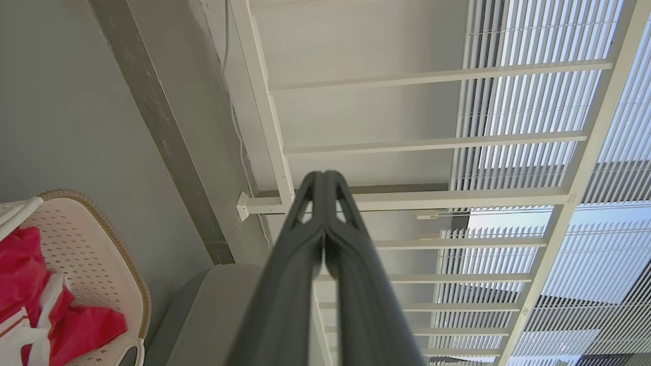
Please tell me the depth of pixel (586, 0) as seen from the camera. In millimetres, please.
~717 millimeters
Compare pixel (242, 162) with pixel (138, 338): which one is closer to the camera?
pixel (138, 338)
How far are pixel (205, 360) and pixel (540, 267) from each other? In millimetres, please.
~1013 millimeters
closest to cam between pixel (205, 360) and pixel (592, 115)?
pixel (205, 360)
